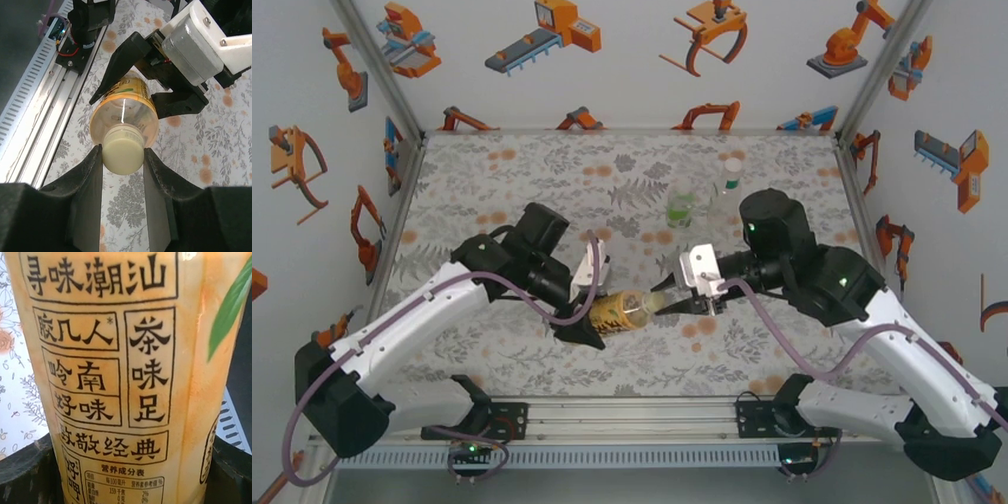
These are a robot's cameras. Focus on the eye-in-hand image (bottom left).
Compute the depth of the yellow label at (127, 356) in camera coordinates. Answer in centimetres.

approximately 6cm

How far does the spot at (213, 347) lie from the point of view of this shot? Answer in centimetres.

approximately 7cm

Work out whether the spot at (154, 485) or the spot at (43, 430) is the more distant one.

the spot at (43, 430)

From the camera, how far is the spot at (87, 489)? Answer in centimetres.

approximately 8cm

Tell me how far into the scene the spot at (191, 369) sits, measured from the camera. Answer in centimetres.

approximately 7cm

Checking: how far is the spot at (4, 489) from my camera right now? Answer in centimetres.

approximately 6cm

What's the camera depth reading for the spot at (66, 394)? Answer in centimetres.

approximately 7cm

